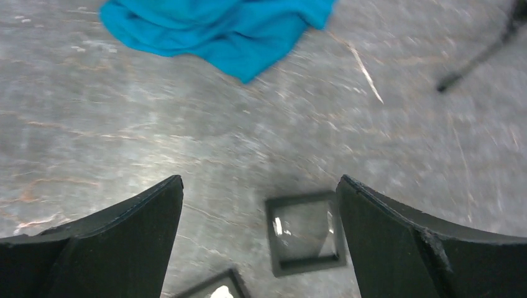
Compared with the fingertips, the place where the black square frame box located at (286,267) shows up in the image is lower.
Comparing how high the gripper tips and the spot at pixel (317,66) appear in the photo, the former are lower.
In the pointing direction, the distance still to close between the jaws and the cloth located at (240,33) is 17 centimetres.
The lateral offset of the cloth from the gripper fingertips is 2 centimetres left.
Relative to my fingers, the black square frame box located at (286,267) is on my right.
